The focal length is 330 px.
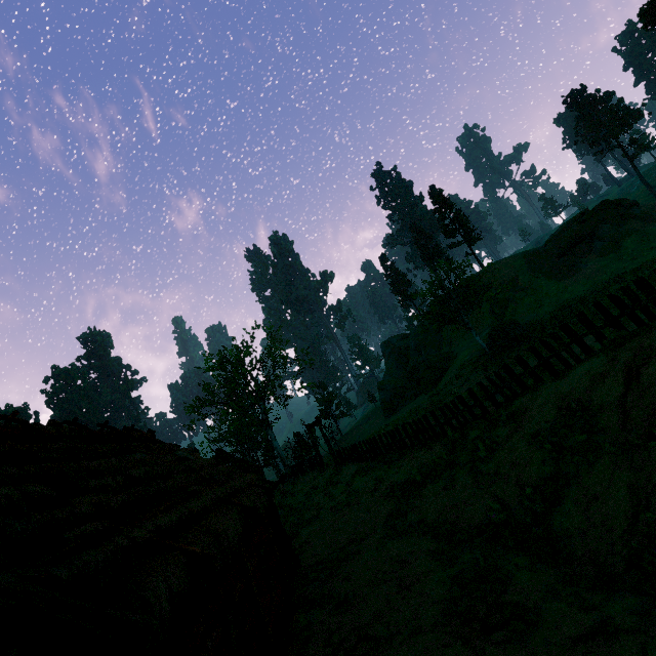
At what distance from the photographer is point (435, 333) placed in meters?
53.8

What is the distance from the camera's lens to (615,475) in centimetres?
655

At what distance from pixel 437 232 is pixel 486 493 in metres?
73.0

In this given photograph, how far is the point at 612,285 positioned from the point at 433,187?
3360cm

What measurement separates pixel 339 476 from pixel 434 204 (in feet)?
157

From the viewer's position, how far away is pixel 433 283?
33.6 metres

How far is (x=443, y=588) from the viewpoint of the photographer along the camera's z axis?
24.6 ft

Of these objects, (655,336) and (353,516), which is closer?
(655,336)

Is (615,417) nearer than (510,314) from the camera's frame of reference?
Yes

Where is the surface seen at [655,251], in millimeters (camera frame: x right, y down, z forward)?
(29735, -6933, 29781)

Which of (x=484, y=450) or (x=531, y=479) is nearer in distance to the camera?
(x=531, y=479)

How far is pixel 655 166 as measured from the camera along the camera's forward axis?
67188mm

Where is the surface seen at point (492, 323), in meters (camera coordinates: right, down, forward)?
(20.88, -0.59, 41.62)

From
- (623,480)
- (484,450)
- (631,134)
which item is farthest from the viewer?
(631,134)

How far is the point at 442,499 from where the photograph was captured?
11.7 meters

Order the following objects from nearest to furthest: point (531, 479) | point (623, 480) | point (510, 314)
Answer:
point (623, 480) < point (531, 479) < point (510, 314)

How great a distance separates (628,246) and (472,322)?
17.8 m

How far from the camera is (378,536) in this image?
12.5m

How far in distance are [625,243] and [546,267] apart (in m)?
7.27

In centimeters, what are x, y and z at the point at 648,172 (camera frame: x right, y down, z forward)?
(6604, -3202, 6762)

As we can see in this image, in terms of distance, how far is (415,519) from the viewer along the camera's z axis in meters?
12.0

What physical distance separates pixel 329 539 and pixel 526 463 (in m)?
9.71

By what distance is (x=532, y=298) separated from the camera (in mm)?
38438
